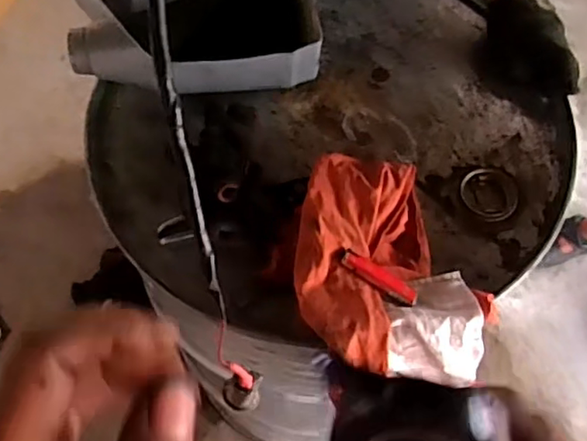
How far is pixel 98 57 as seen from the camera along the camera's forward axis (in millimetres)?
683

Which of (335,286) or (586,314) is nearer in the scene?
(335,286)

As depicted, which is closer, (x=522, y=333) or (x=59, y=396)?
(x=59, y=396)

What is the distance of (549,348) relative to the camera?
153.9cm

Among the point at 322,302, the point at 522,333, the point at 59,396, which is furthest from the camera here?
the point at 522,333

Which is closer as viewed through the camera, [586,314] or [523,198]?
[523,198]

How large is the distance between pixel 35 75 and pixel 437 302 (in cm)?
193.9

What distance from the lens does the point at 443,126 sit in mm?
735

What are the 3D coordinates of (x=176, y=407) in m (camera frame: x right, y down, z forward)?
(-0.036, 0.057, 0.186)

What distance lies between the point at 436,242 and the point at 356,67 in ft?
0.850

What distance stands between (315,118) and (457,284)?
0.267 meters

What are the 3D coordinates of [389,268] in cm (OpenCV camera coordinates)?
(9.9, 4.9, 62.5)

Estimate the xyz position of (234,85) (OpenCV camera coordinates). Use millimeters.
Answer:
(-69, -159, 716)

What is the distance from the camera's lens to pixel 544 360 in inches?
60.12

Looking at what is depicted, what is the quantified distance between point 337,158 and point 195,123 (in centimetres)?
18.6

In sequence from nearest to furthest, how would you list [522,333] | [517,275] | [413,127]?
[517,275] → [413,127] → [522,333]

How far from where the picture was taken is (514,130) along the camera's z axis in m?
0.730

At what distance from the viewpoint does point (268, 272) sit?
61.4cm

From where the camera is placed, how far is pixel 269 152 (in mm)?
715

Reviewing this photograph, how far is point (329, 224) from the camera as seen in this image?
60.9cm

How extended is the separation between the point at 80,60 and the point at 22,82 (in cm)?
162.8

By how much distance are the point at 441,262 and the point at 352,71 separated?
28.0cm

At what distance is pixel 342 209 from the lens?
0.628 m
